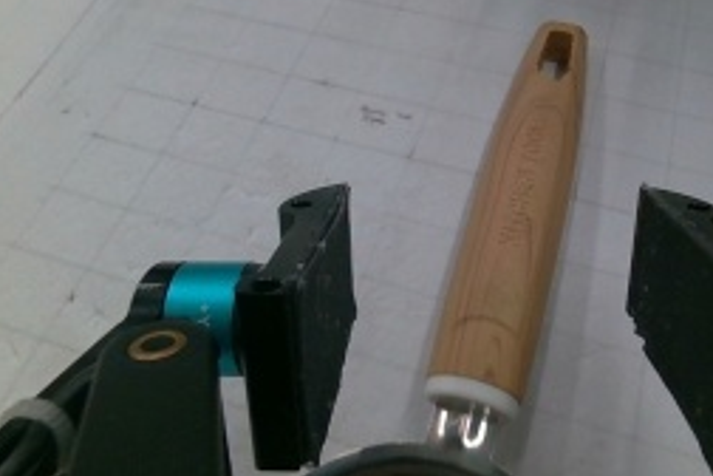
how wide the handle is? 0.9 inches
